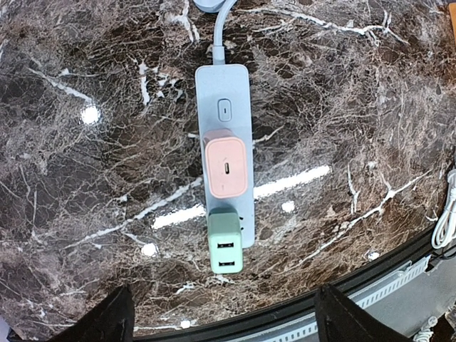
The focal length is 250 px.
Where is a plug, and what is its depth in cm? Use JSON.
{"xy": [224, 226], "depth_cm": 18.6}
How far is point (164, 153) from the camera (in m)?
0.226
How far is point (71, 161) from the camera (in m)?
0.214
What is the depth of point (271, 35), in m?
0.205
